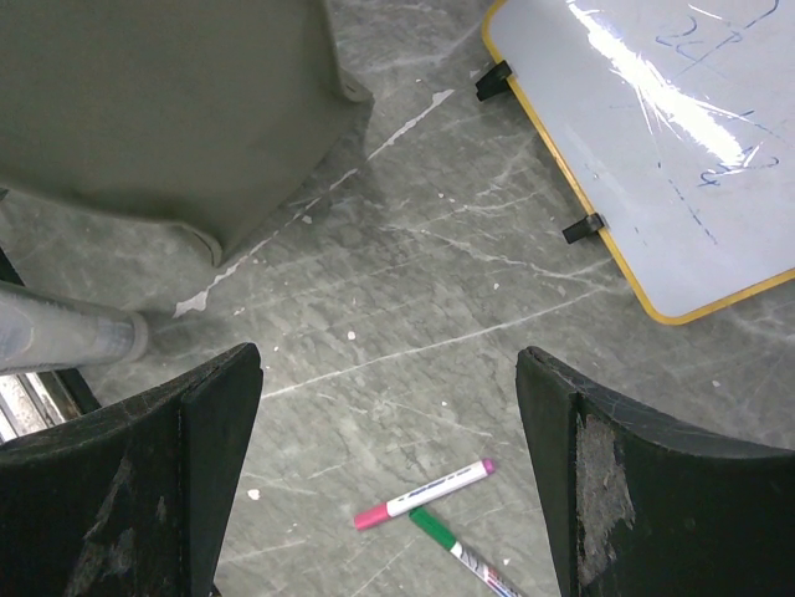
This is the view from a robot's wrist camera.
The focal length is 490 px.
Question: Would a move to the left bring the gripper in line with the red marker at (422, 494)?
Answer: no

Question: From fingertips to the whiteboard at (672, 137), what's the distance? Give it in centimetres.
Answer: 30.8

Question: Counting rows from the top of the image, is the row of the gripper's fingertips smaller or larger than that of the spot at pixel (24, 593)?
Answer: smaller

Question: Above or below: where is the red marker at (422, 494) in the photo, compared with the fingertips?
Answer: below

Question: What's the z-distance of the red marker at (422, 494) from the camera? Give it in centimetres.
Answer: 39.4

